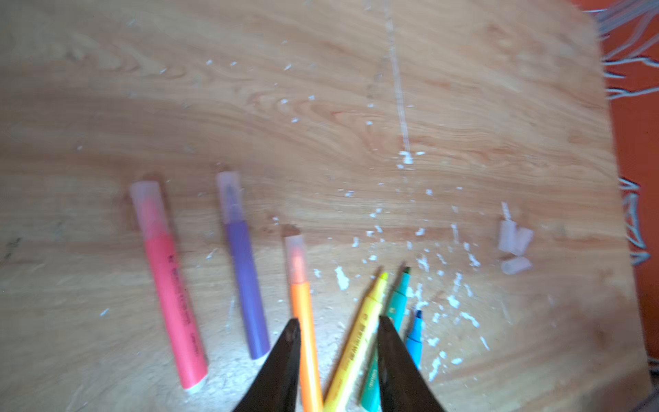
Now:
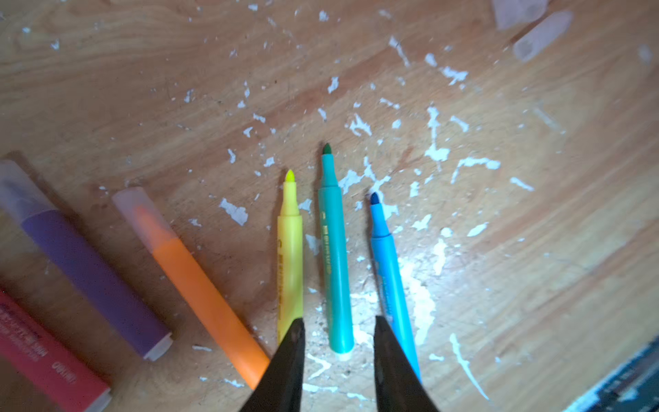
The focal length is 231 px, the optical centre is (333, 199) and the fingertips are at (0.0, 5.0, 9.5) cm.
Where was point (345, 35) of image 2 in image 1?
[435, 208]
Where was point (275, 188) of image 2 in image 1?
[368, 276]
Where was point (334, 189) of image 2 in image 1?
[404, 297]
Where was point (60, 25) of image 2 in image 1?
[303, 111]
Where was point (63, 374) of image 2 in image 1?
[191, 343]
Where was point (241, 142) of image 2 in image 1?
[363, 236]
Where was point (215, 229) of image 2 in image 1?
[326, 284]
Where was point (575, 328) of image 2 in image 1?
out of view
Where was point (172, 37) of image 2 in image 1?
[355, 155]
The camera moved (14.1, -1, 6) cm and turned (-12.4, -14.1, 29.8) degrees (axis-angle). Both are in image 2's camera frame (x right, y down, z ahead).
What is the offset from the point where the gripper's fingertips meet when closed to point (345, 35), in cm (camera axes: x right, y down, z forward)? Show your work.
Same point in image 1: (435, 208)
Lens distortion: small
With the camera's turn undone = (435, 208) rotated by (12.4, 14.1, -29.8) degrees = (491, 77)
Disparity in x = 491 - 345 = 146 px
Pixels from centre = 491 - 333 = 158 px
Depth = (focal length · move right - pixels from centre · move ahead) / disparity = (231 · 14.1 - 158 · 6) / 146 = (3257.1 - 948) / 146 = 2309.1 / 146 = 15.8 cm
Right of the camera ≈ 0.8 cm
Down from the camera ≈ -10.5 cm
Offset = (right, down, depth) - fingertips = (0.8, -10.5, 15.8) - (0.0, 5.0, 9.5) = (0.8, -15.5, 6.3) cm
Would closing now pinch that exact spot? no
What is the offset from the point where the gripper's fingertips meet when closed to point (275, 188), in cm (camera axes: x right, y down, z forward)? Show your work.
Same point in image 1: (368, 276)
Lens distortion: small
With the camera's turn undone = (368, 276) rotated by (12.4, 14.1, -29.8) degrees = (448, 186)
Disparity in x = 448 - 275 = 173 px
Pixels from centre = 448 - 333 = 115 px
Depth = (focal length · move right - pixels from centre · move ahead) / disparity = (231 · 14.1 - 115 · 6) / 173 = (3257.1 - 690) / 173 = 2567.1 / 173 = 14.8 cm
Right of the camera = (x - centre x) · depth / focal length = (275 - 333) · 14.8 / 231 = -3.7 cm
Down from the camera = (y - centre y) · depth / focal length = (188 - 199) · 14.8 / 231 = -0.7 cm
Offset = (right, down, depth) - fingertips = (-3.7, -0.7, 14.8) - (0.0, 5.0, 9.5) = (-3.7, -5.7, 5.3) cm
Would closing now pinch that exact spot? no
